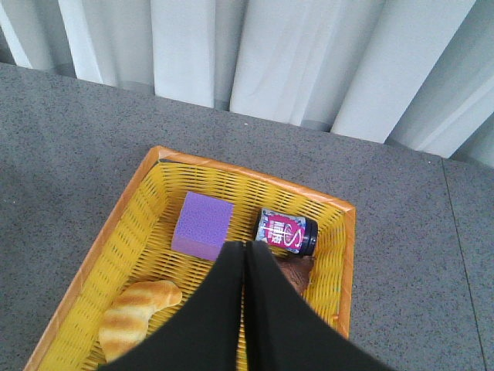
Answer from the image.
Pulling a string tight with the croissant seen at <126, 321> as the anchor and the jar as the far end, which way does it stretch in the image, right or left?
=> right
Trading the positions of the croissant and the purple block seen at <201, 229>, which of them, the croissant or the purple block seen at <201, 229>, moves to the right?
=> the croissant
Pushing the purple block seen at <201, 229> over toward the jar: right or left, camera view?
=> right
